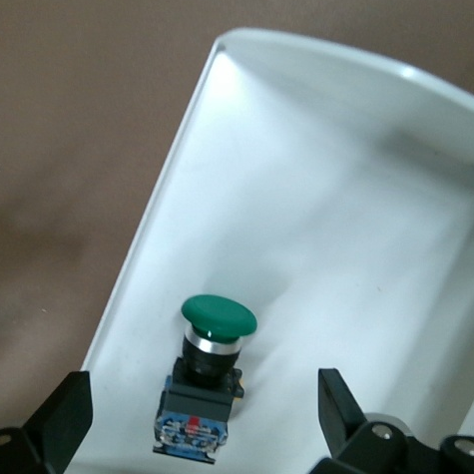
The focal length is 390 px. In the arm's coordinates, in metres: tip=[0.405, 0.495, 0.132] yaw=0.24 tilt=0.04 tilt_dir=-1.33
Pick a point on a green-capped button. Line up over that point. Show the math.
Green-capped button: pixel (220, 319)
Where the gripper would land: (208, 342)
Gap right in the picture ≈ 0.006 m
Gap up in the picture ≈ 0.011 m
Picture right, in the arm's axes = (cos(yaw), sin(yaw)) = (cos(0.24), sin(0.24)) = (0.971, 0.238)
Picture up, in the arm's axes = (-sin(yaw), cos(yaw)) = (-0.238, 0.971)
Move = gap right · picture right + gap up · picture up = 0.006 · (0.971, 0.238) + 0.011 · (-0.238, 0.971) = (0.003, 0.012) m
Goal = tip + move = (0.405, 0.495) + (0.003, 0.012) = (0.408, 0.507) m
Distance to move = √(0.003² + 0.012²) = 0.012 m
Lined up to begin with (within 0.02 m)? 0.012 < 0.02, so yes
